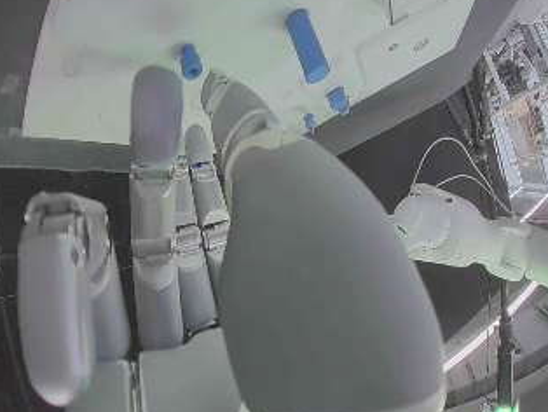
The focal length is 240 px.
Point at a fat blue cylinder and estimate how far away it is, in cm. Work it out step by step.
Position in the image: (299, 25)
Edge pixels: (294, 10), (319, 79)
Size in the image = √((319 − 294)² + (79 − 10)²) = 73 px
True size ≈ 4.2 cm
Depth = focal length × true size ÷ size in the image = 240 × 4.2 ÷ 73 = 13.8 cm
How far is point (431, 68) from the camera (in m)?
0.329
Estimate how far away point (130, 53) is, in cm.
13.3
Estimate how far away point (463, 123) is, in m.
0.586
